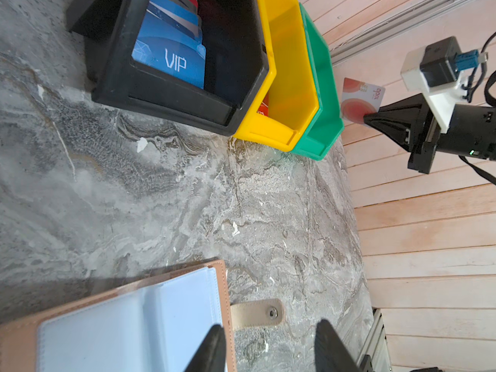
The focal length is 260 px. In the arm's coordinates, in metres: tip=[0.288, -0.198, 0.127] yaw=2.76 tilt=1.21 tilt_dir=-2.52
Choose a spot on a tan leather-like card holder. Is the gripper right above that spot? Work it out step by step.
Tan leather-like card holder: at (109, 341)
Going straight down, the gripper lands at: (121, 333)
Error right in the picture ≈ -0.007 m
Error up in the picture ≈ -0.003 m
Picture right, in the arm's axes = (cos(yaw), sin(yaw)) = (cos(2.76), sin(2.76)) = (-0.928, 0.372)
Picture up, in the arm's axes = (-sin(yaw), cos(yaw)) = (-0.372, -0.928)
Move = error right × picture right + error up × picture up = -0.007 × (-0.928, 0.372) + (-0.003) × (-0.372, -0.928) = (0.008, 0.000) m
Goal = tip + move = (0.288, -0.198) + (0.008, 0.000) = (0.296, -0.198) m
Distance to move = √(0.008² + 0.000²) = 0.008 m
Lined up (within 0.02 m)? 0.008 < 0.02, so yes
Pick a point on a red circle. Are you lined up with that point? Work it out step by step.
Red circle: at (355, 110)
Going straight down, the gripper lands at: (121, 333)
Error right in the picture ≈ 0.227 m
Error up in the picture ≈ 0.264 m
Picture right, in the arm's axes = (cos(yaw), sin(yaw)) = (cos(2.76), sin(2.76)) = (-0.928, 0.372)
Picture up, in the arm's axes = (-sin(yaw), cos(yaw)) = (-0.372, -0.928)
Move = error right × picture right + error up × picture up = 0.227 × (-0.928, 0.372) + 0.264 × (-0.372, -0.928) = (-0.309, -0.161) m
Goal = tip + move = (0.288, -0.198) + (-0.309, -0.161) = (-0.021, -0.359) m
Distance to move = √((-0.309)² + (-0.161)²) = 0.348 m
Lined up (within 0.02 m)? 0.348 ≥ 0.02, so no
